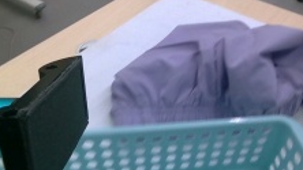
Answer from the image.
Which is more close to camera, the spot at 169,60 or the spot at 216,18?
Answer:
The spot at 169,60.
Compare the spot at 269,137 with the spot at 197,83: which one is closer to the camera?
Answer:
The spot at 269,137.
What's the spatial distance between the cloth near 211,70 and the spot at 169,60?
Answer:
0.057 m.
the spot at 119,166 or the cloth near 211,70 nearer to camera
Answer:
The spot at 119,166.
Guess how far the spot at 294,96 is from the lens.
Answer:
0.336 m.
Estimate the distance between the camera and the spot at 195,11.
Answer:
0.557 m.
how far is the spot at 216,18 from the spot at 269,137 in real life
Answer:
0.313 m.
